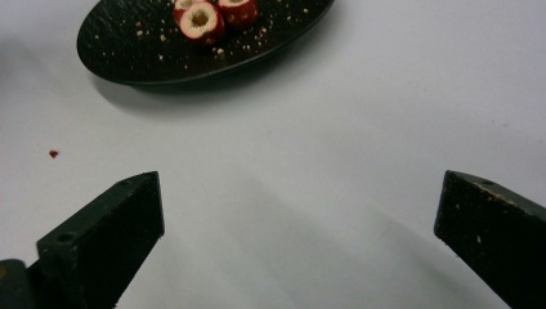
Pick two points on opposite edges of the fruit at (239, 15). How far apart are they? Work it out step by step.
Physical size: about 2.5 cm
Edge pixels: (223, 15), (258, 15)
Size in pixels = 258 - 223 = 35 px
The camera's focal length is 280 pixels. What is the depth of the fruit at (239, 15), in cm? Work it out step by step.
Distance from the camera = focal length * physical size / size in pixels = 280 * 2.5 / 35 = 20.0 cm
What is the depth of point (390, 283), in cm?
10.6
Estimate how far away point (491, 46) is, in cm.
16.9
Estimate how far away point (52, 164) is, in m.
0.173
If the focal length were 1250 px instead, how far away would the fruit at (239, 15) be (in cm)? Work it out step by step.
Distance from the camera = focal length * physical size / size in pixels = 1250 * 2.5 / 35 = 89.3 cm
